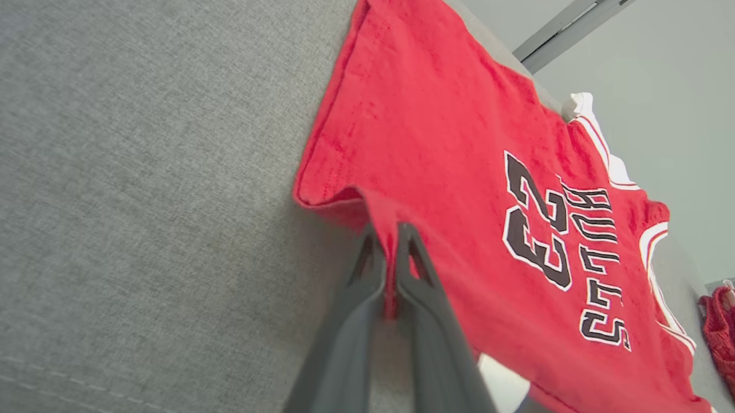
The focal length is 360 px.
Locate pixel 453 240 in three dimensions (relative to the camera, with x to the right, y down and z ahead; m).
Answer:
(0.052, 0.020, 0.216)

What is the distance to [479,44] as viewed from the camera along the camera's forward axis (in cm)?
32.8

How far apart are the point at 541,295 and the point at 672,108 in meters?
0.816

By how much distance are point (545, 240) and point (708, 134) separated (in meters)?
0.844

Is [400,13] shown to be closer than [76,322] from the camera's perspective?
No

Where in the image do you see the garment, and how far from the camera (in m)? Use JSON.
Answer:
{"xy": [497, 204], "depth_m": 0.256}

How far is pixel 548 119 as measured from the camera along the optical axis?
365mm

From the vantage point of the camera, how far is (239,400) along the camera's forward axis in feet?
0.458

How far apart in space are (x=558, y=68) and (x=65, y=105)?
0.889 m

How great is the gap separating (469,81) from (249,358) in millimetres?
258

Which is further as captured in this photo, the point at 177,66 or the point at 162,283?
the point at 177,66

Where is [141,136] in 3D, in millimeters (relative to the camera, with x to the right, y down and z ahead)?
(-91, -28, 144)

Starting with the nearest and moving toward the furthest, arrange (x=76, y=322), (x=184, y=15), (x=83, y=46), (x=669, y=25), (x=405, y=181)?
(x=76, y=322) → (x=83, y=46) → (x=184, y=15) → (x=405, y=181) → (x=669, y=25)

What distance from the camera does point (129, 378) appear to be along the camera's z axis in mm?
125

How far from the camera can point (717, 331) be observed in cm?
42.6

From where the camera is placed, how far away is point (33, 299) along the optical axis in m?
0.116

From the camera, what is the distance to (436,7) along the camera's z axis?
295mm

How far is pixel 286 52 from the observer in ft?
0.654
